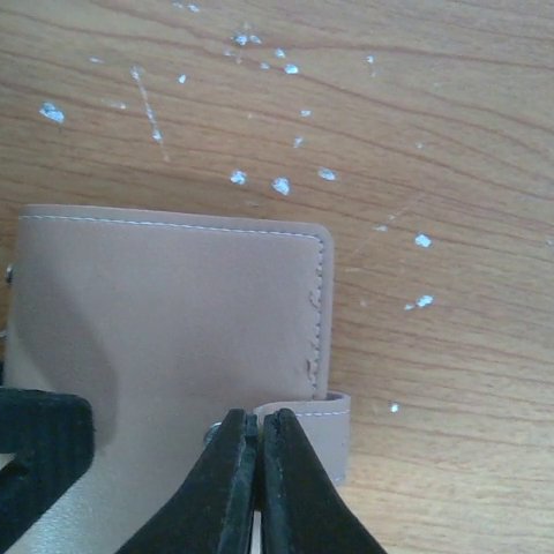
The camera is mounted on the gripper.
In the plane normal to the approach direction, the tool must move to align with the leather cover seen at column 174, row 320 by 0.8 in to the left and 0.7 in up.
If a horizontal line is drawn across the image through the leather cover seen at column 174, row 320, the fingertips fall below it.
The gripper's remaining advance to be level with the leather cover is 0.6 in.
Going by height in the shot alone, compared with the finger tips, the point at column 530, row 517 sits lower.
